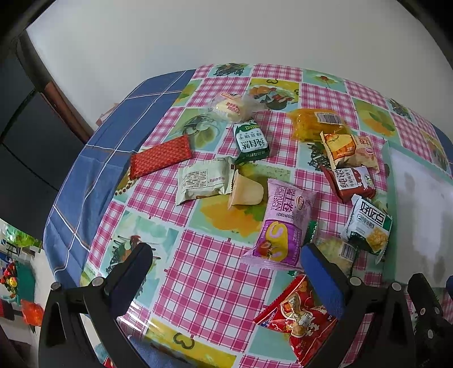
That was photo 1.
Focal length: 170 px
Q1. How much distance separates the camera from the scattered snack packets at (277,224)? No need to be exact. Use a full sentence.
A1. From where the picture was taken, the scattered snack packets at (277,224) are about 0.17 m away.

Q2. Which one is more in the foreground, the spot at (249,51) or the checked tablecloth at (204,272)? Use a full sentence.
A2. Of the spot at (249,51) and the checked tablecloth at (204,272), nearest the camera position is the checked tablecloth at (204,272).

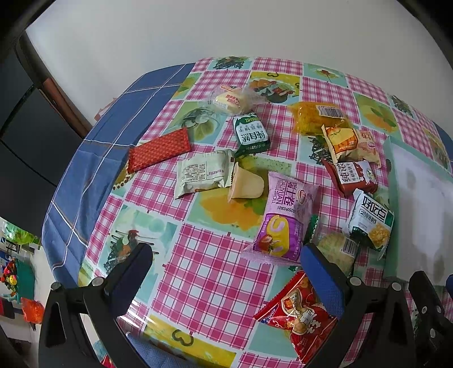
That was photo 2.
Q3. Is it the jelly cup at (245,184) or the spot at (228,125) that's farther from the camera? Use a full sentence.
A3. Between the jelly cup at (245,184) and the spot at (228,125), the object deeper in the scene is the spot at (228,125).

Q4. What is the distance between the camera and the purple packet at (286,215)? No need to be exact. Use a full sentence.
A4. The scene depth at the purple packet at (286,215) is 0.16 m.

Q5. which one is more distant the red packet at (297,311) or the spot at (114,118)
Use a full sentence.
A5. Given the red packet at (297,311) and the spot at (114,118), the farther one from the lens is the spot at (114,118).

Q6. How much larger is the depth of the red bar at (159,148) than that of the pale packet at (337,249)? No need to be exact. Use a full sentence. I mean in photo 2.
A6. With the pale packet at (337,249) set to zero depth, the red bar at (159,148) sits at 0.12 m.

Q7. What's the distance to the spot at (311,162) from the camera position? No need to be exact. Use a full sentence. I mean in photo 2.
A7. Relative to the camera, the spot at (311,162) sits at a depth of 0.22 m.

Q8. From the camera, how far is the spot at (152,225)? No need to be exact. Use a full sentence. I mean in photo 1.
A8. The camera is separated from the spot at (152,225) by 0.23 m.

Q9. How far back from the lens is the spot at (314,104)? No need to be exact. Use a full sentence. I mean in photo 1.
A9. The spot at (314,104) sits 0.28 m from the camera.

